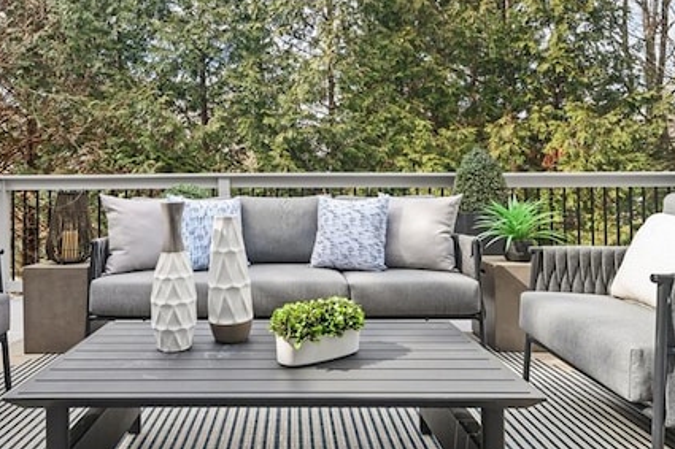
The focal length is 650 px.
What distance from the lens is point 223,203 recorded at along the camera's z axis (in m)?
3.67

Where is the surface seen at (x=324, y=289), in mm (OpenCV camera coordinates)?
(-67, 319, 3230)

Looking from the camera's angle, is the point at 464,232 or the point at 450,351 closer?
the point at 450,351

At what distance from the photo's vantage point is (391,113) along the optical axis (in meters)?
7.74

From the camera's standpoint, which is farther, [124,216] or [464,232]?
[464,232]

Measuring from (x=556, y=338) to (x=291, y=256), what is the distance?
159cm

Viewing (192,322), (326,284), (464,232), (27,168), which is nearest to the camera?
(192,322)

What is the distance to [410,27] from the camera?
7.76 m

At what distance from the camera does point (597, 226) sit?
7038 mm

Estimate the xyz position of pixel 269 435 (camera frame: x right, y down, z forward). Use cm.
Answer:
(-25, 76, 238)

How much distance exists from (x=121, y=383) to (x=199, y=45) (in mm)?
6533

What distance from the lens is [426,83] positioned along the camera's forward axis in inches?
310

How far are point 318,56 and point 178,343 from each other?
604 cm

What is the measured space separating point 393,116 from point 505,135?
1.33 m

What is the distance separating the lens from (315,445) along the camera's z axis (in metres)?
2.30

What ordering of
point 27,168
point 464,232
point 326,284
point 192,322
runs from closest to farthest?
point 192,322
point 326,284
point 464,232
point 27,168

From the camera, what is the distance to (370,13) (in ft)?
25.2

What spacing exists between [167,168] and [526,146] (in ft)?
14.1

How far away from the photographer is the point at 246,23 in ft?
25.0

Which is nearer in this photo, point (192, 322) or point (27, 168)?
point (192, 322)

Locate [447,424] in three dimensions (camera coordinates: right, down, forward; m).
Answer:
(0.33, 0.61, 2.07)

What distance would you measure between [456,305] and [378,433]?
41.9 inches

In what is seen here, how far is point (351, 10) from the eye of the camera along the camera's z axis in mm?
7621
